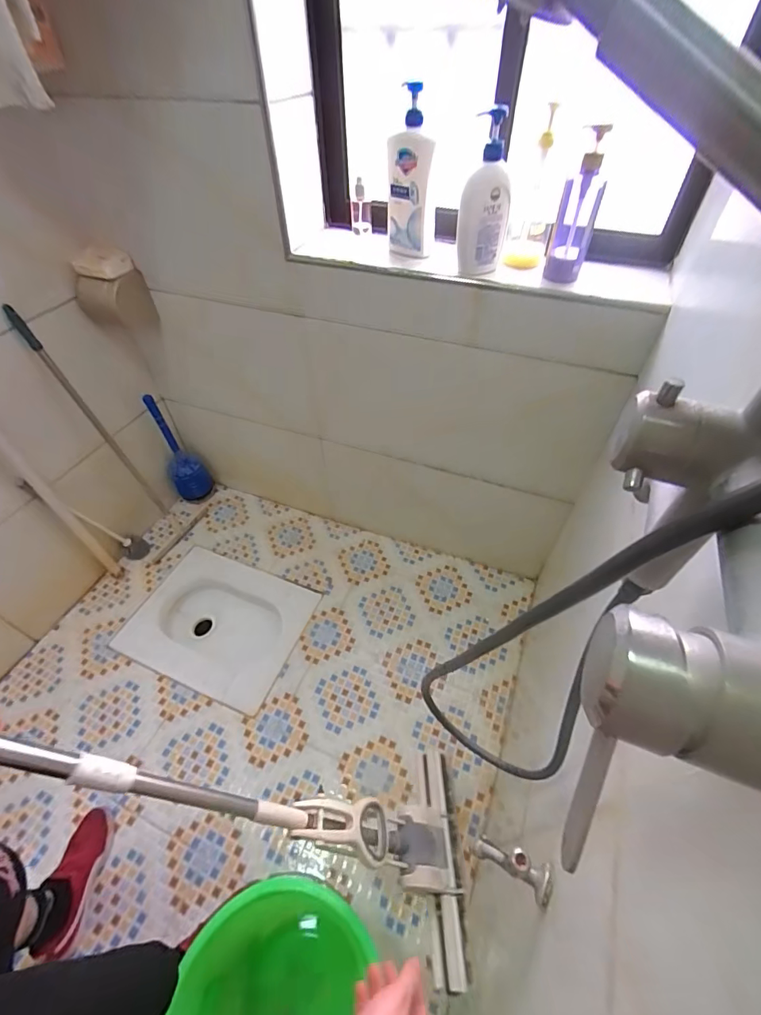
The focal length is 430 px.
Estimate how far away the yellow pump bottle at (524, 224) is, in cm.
82.4
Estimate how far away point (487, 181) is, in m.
0.764
